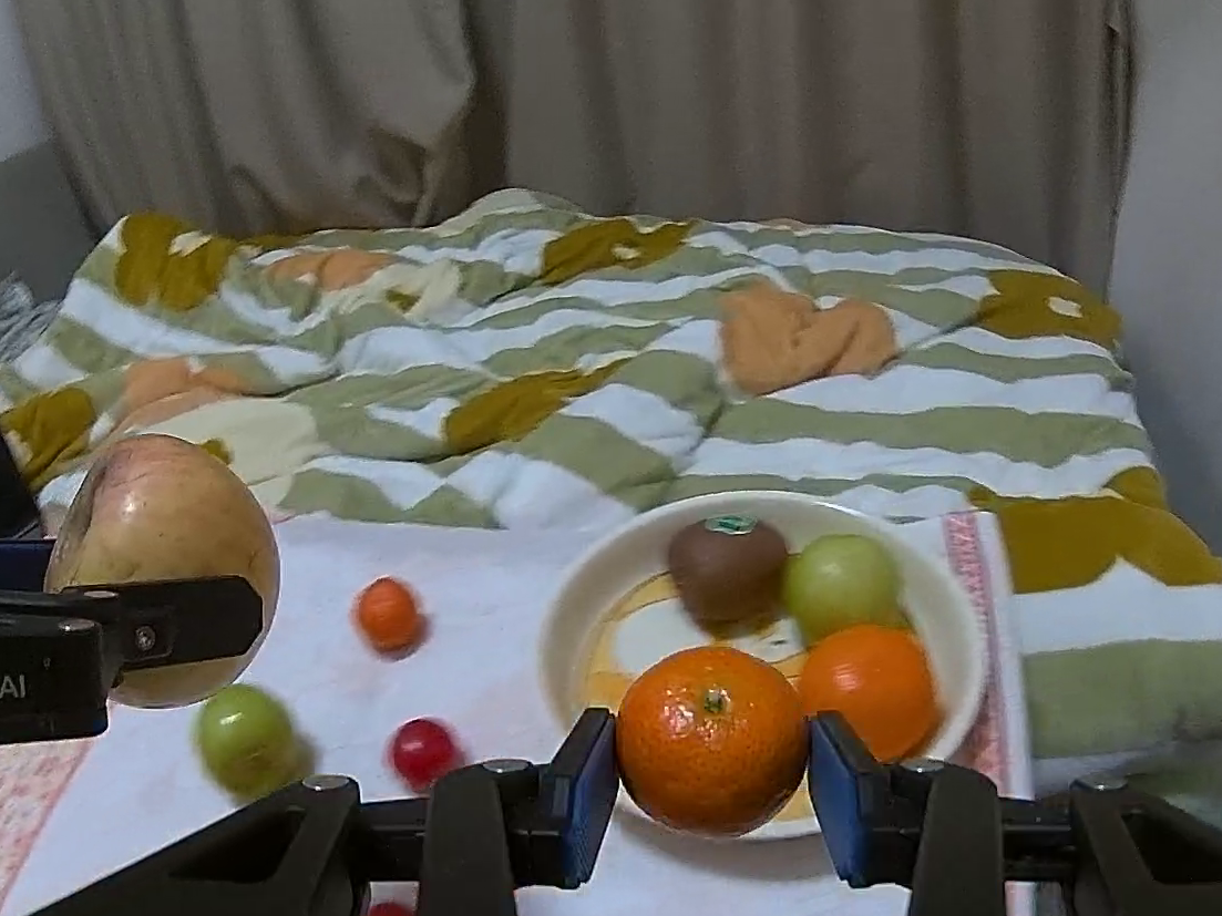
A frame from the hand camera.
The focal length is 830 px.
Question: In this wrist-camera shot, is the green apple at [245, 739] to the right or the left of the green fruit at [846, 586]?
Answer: left

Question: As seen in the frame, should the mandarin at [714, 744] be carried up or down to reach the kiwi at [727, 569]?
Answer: up

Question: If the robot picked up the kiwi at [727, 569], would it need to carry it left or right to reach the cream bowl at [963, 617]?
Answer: right

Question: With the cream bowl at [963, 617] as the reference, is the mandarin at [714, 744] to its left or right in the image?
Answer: left

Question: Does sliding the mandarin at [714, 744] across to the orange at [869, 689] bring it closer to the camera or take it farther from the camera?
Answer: farther

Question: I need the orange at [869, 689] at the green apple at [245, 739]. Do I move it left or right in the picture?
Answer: left

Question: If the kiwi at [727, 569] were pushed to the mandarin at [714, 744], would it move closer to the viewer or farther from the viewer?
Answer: closer

